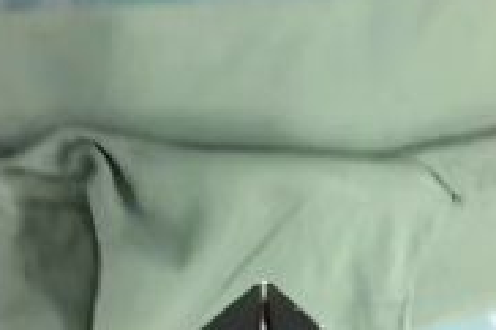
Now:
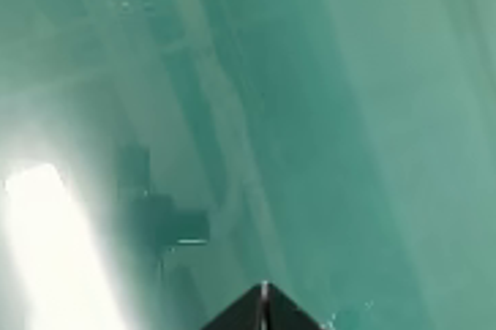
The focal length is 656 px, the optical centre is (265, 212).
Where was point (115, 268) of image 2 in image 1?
out of view
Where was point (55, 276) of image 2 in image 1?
out of view
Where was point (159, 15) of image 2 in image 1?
out of view
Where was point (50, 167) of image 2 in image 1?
out of view
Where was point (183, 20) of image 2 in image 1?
out of view
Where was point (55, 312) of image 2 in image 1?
out of view
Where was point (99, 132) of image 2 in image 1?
out of view
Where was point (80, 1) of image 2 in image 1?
out of view
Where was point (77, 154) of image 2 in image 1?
out of view
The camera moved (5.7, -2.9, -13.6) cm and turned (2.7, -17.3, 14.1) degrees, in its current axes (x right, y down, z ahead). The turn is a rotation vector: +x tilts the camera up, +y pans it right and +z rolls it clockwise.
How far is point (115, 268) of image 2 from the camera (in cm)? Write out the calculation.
In image 1: out of view, so can't triangulate
Estimated depth ≈ 40.4 cm
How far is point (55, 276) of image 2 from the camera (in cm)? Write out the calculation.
In image 1: out of view, so can't triangulate
Estimated depth ≈ 40.0 cm
